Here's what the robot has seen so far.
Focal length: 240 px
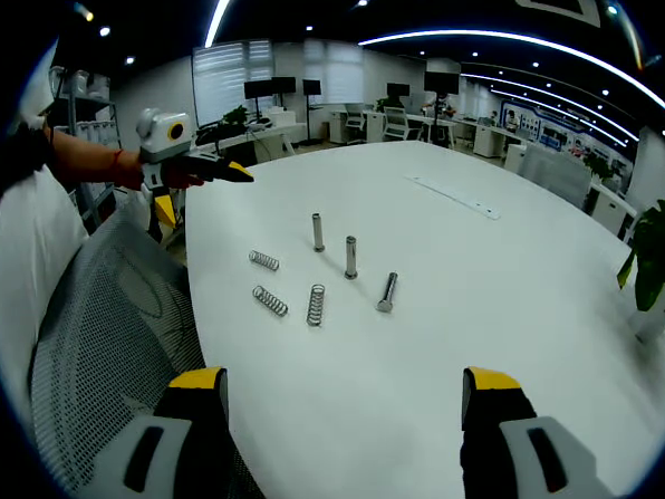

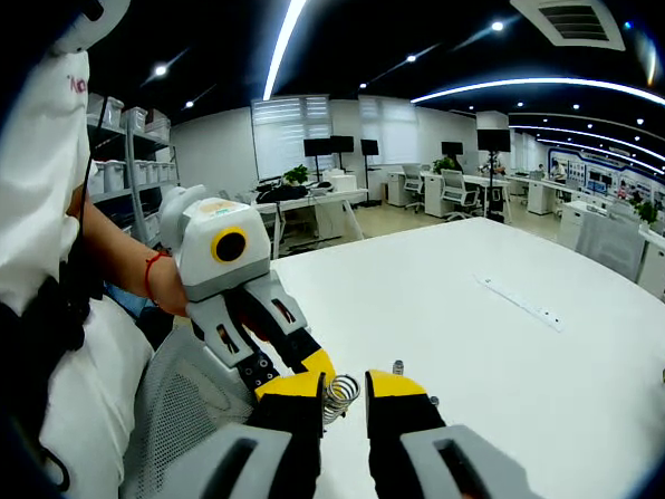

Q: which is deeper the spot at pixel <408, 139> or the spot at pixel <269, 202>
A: The spot at pixel <408, 139>
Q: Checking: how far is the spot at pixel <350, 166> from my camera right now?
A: 483.9 centimeters
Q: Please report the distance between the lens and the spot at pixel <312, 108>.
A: 428.2 centimeters
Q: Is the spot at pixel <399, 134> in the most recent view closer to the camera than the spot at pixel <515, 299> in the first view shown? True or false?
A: False
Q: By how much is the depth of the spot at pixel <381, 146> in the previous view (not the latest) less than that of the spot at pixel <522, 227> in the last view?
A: 190.7 centimeters
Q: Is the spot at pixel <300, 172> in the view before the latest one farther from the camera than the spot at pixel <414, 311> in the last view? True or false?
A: True
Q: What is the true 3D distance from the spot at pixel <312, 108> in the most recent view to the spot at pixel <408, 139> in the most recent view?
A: 235.9 centimeters
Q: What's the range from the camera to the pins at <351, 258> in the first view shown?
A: 29.0 centimeters
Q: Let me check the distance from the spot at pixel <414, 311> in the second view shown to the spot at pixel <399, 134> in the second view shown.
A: 544.8 centimeters
